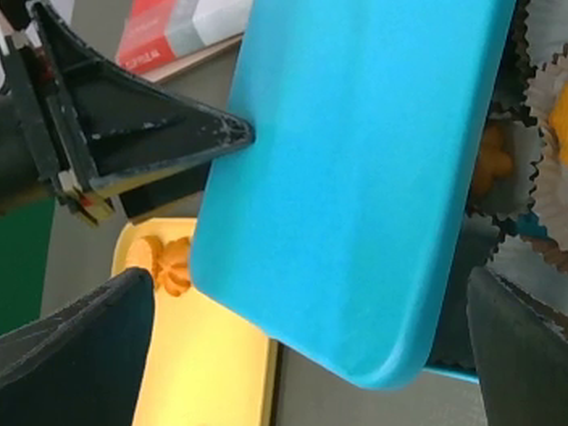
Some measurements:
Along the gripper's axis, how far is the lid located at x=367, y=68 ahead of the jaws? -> Roughly 12.3 centimeters
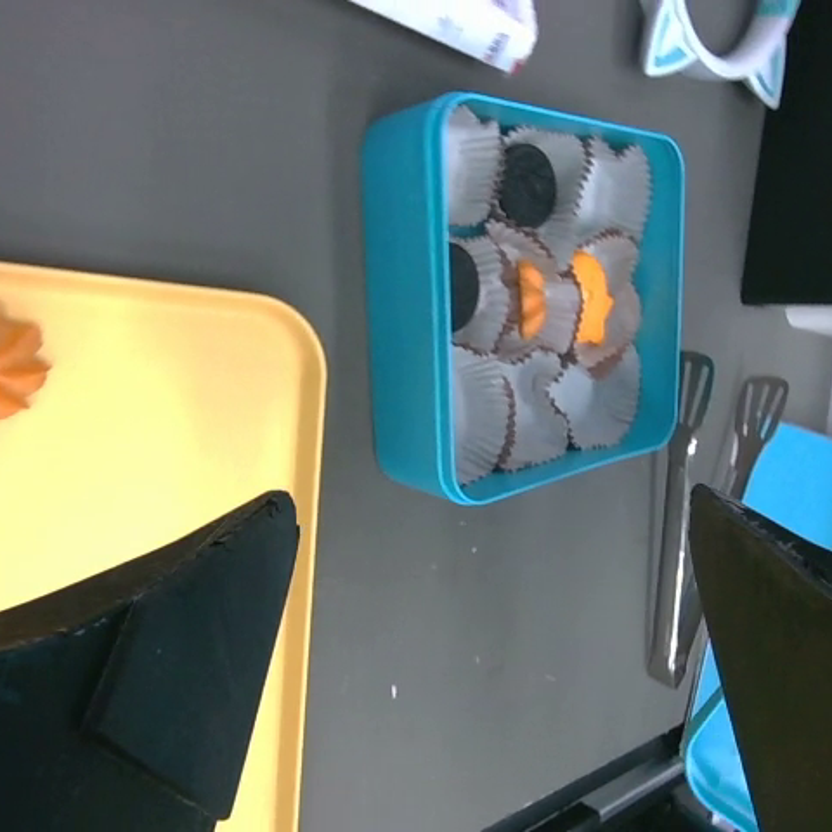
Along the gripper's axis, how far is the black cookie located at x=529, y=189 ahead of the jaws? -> Roughly 25.1 centimeters
